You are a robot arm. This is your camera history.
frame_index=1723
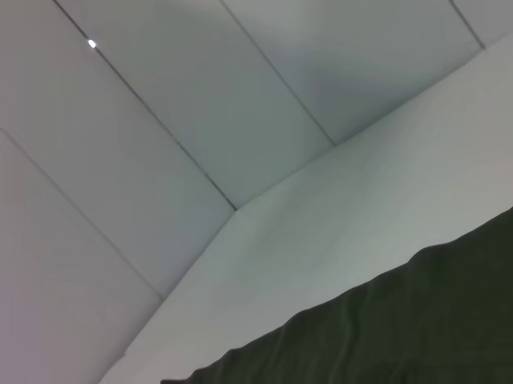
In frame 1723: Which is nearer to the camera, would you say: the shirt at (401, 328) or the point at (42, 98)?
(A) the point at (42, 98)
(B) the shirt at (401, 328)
B
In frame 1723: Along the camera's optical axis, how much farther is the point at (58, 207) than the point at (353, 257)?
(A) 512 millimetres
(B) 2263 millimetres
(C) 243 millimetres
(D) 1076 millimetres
A
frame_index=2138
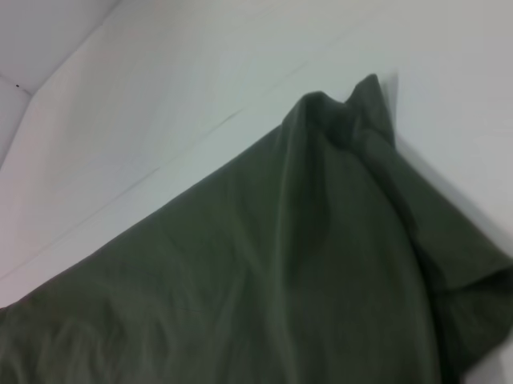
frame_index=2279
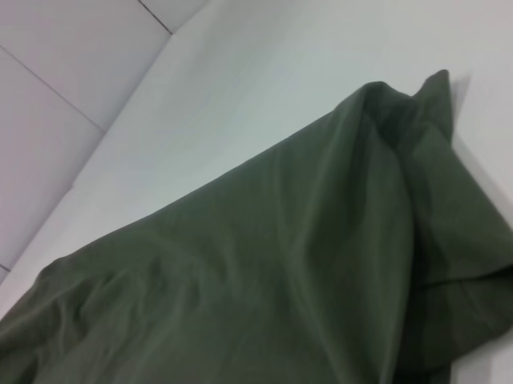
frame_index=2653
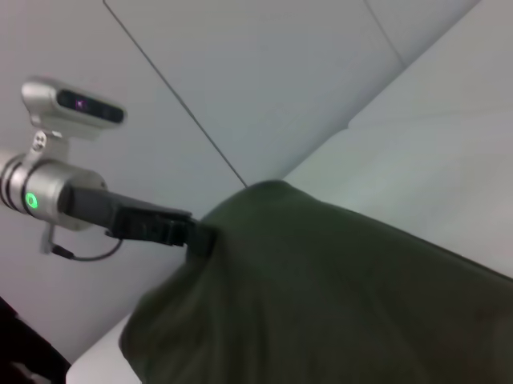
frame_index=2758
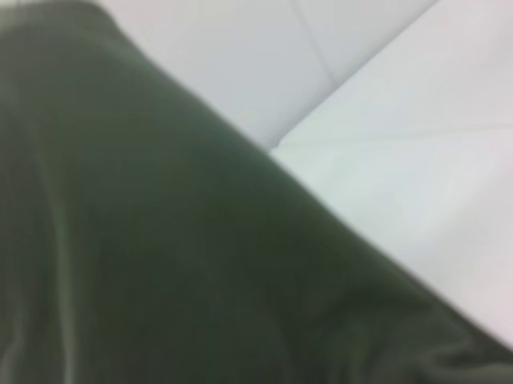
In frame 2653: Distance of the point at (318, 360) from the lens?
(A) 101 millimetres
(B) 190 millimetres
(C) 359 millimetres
C
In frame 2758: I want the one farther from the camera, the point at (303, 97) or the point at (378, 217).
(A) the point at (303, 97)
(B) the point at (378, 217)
A
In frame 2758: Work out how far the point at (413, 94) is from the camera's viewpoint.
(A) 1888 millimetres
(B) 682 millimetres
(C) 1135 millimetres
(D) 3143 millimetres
B
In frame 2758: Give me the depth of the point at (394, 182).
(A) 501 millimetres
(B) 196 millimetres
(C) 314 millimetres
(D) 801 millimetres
A
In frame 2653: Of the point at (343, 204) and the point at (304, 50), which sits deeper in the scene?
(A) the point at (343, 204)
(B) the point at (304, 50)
B
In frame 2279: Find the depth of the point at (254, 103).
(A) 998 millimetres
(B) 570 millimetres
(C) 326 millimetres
B
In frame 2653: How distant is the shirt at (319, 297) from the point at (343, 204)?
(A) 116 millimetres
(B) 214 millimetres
B
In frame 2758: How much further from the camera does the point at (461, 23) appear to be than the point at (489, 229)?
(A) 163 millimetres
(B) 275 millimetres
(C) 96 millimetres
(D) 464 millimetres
D
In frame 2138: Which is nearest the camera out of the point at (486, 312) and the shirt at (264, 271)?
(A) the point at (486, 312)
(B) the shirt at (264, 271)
A
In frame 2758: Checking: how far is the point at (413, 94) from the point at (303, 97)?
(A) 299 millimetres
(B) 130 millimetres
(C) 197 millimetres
A
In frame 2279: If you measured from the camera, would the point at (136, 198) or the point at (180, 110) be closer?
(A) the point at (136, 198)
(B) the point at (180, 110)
A
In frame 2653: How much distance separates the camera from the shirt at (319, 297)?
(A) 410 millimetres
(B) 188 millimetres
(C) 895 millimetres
A
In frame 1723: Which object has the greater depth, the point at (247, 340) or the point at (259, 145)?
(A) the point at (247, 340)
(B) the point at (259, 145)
B
